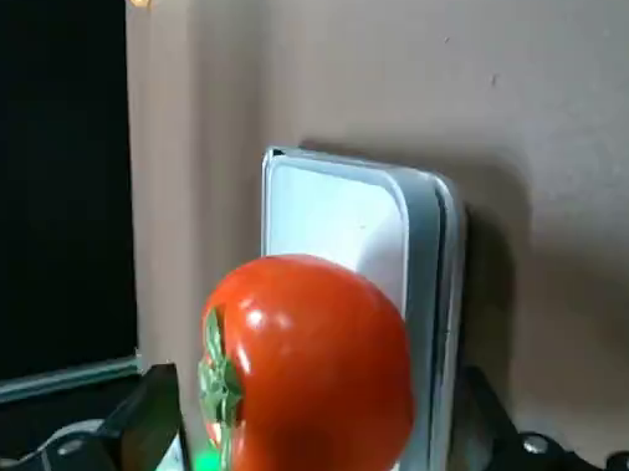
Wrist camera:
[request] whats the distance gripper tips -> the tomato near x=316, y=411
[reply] 2.3 cm
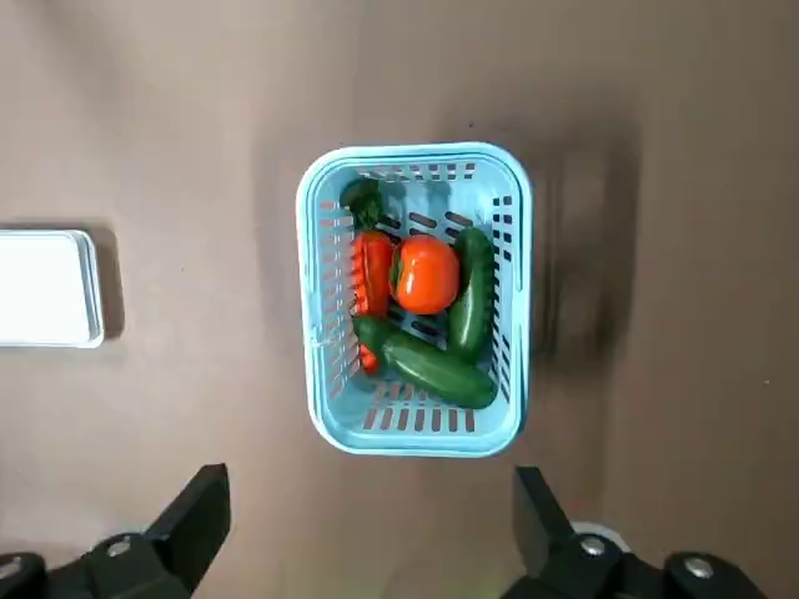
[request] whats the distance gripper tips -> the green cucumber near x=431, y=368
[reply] 34.6 cm
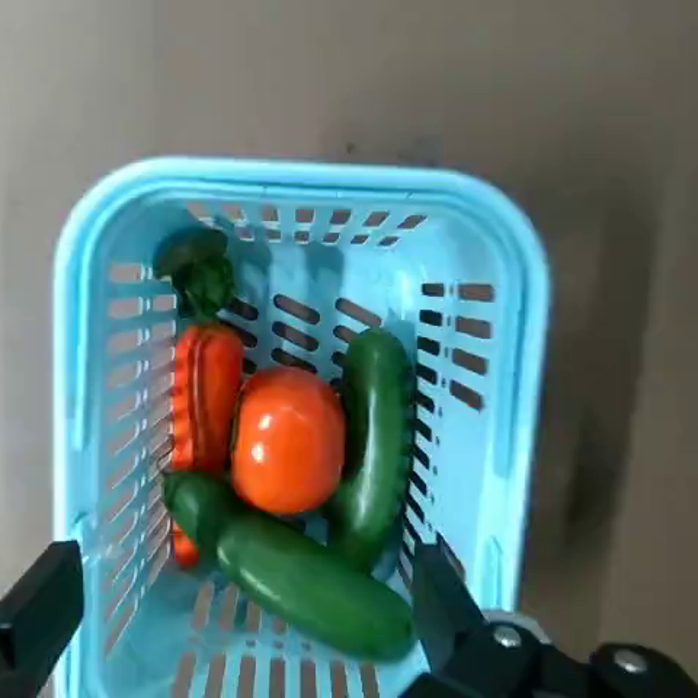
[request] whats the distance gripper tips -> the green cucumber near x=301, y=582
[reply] 17.8 cm
